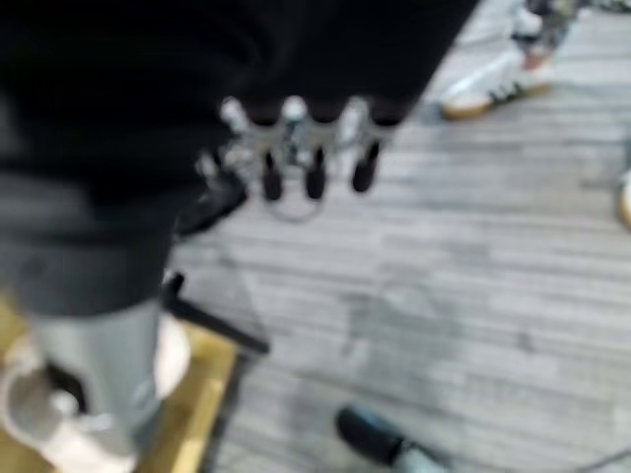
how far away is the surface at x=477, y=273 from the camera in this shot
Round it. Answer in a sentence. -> I'd say 64 cm.
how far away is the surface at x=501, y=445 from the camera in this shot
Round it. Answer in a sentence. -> I'd say 50 cm.
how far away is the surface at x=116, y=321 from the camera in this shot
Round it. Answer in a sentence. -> I'd say 11 cm.
